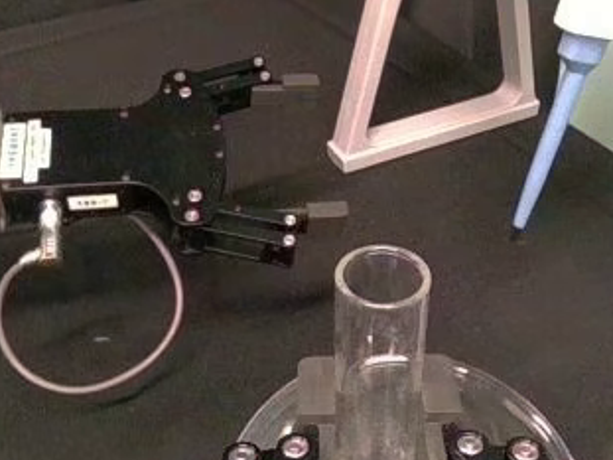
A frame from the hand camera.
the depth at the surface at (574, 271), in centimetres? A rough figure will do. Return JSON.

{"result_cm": 45}

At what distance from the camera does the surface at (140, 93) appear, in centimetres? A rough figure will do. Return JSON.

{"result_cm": 62}

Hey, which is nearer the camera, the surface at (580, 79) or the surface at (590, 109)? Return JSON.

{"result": "surface at (580, 79)"}

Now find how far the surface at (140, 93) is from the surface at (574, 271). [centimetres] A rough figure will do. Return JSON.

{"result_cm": 36}

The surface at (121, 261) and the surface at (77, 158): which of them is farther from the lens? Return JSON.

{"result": "surface at (121, 261)"}

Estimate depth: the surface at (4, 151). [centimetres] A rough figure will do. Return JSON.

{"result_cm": 33}

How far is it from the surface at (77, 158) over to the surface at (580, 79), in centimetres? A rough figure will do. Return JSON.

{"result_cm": 22}

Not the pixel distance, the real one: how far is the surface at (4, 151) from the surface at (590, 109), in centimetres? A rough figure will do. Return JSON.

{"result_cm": 79}

